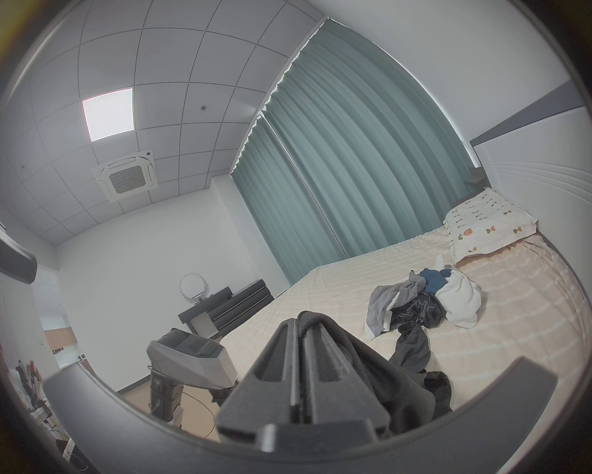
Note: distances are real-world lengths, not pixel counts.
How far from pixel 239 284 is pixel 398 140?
3.381 metres

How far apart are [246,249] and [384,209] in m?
2.530

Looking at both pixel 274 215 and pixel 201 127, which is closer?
pixel 201 127

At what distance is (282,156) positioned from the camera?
2194 millimetres

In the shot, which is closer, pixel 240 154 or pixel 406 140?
pixel 406 140

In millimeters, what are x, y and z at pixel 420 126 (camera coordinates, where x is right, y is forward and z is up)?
(1111, 1013, 980)

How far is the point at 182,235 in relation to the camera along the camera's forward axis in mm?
2768

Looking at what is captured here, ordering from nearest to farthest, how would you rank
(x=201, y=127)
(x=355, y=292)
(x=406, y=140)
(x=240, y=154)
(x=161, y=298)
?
(x=355, y=292) → (x=406, y=140) → (x=201, y=127) → (x=161, y=298) → (x=240, y=154)

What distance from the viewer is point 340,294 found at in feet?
3.314

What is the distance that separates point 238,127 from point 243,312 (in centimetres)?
317.5

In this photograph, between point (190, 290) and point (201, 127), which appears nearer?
point (201, 127)

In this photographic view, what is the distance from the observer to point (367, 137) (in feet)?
4.495

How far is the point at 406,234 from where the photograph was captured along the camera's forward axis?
147.4cm

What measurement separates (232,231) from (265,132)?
1997 mm

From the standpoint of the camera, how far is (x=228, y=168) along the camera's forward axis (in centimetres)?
316.8

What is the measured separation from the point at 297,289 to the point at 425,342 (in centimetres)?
136.7

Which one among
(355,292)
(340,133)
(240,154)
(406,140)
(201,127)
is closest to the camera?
(355,292)

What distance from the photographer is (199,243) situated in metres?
2.912

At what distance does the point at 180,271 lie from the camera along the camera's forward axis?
2.564 metres

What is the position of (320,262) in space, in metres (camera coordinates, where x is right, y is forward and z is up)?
(0.399, 2.482, -0.403)

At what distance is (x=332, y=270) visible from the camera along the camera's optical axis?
1627 mm

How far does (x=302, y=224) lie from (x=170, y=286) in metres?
2.611

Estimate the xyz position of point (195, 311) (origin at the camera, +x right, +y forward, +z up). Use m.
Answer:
(-1.618, 2.201, -1.213)
